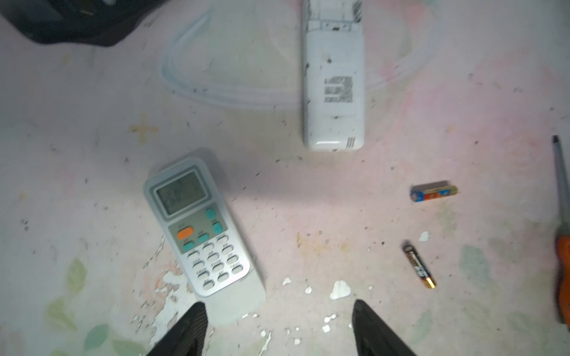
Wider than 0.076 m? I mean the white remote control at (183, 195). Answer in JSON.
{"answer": false}
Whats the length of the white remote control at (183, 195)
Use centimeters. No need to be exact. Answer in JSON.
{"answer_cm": 13}
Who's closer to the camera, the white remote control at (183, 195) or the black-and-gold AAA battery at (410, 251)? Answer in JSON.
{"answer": "white remote control"}
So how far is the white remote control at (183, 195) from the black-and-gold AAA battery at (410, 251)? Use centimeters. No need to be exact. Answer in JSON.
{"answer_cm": 22}
